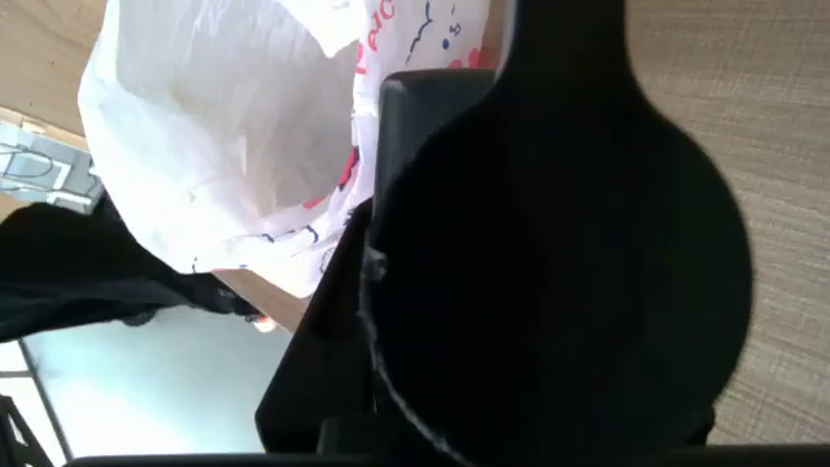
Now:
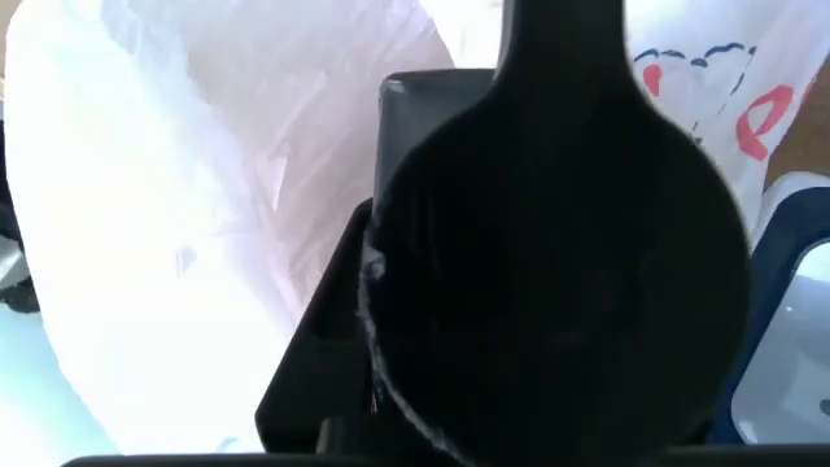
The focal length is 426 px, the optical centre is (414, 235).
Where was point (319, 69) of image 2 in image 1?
[251, 78]
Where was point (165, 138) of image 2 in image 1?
[169, 139]
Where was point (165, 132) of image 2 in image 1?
[168, 137]
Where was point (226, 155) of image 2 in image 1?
[203, 141]
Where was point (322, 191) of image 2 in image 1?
[272, 152]
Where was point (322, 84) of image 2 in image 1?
[255, 87]
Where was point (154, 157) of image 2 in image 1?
[166, 150]
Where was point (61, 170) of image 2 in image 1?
[123, 165]
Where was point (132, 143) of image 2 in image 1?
[153, 145]
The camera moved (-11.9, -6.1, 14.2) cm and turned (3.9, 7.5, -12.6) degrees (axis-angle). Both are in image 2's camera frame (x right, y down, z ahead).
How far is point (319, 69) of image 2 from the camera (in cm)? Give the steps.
In image 1: (251, 78)
Lens distortion: small
With the camera's turn undone = (251, 78) rotated by (-3.9, -7.5, 12.6) degrees = (226, 64)
Disparity in x = 226 − 319 = -93 px
Pixels from centre = 226 − 414 = -188 px
Depth = (focal length × move right − pixels from centre × move ahead) / disparity = (426 × (-11.9) − (-188) × 14.2) / (-93) = (-5069.4 − (-2669.6)) / (-93) = -2399.8 / (-93) = 25.8 cm
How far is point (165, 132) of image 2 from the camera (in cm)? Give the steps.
In image 1: (168, 137)
Lens distortion: small
With the camera's turn undone = (168, 137) rotated by (-3.9, -7.5, 12.6) degrees = (120, 99)
Disparity in x = 120 − 165 = -45 px
Pixels from centre = 120 − 414 = -294 px
Depth = (focal length × move right − pixels from centre × move ahead) / disparity = (426 × (-11.9) − (-294) × 14.2) / (-45) = (-5069.4 − (-4174.8)) / (-45) = -894.6 / (-45) = 19.9 cm
